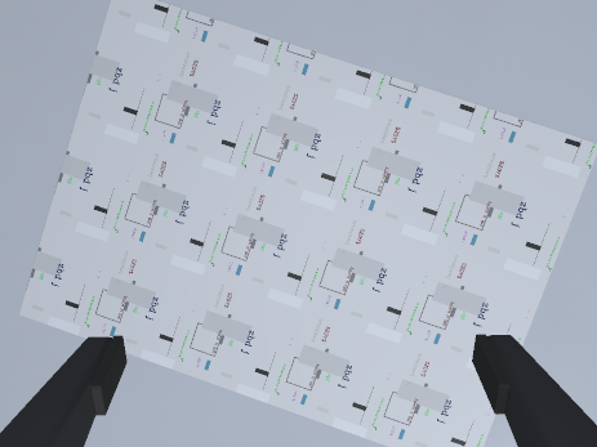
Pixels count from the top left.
Between the spot at <116, 226> and the spot at <464, 247>, what's the distance? Answer in mm. No need to be exact.
Answer: 210 millimeters.
Can you tell if the spot at <194, 365> is more than 520 millimeters away from the camera? Yes or no?
Answer: No.
Quick one: depth of the spot at <257, 227>? Answer in mm. No need to be exact.
Answer: 353 millimeters.
Give me the depth of the spot at <116, 226>. Answer in mm. No need to be exact.
Answer: 359 millimeters.
